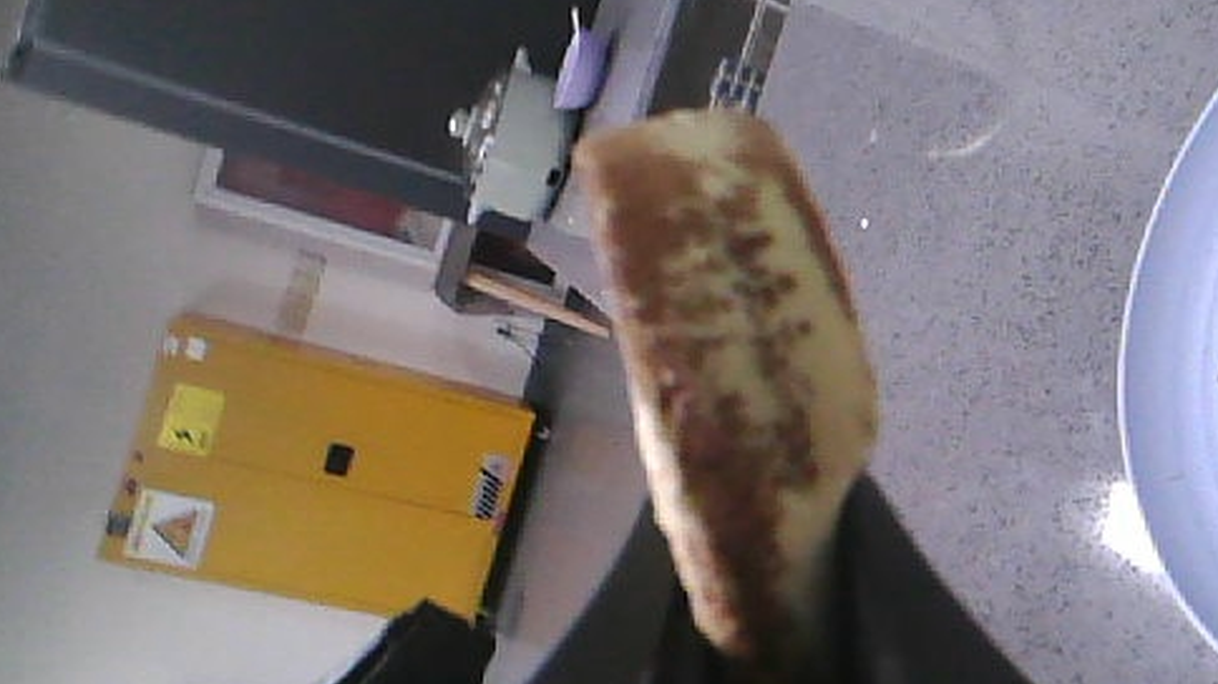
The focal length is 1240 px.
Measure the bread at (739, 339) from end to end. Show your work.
Physical size ≈ 4.8 cm
Opposite edges: (687, 111), (813, 657)
Size in the image = √((813 − 687)² + (657 − 111)²) = 560 px
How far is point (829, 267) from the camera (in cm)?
10.7
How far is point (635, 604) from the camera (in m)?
0.09
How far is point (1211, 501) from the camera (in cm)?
38.6
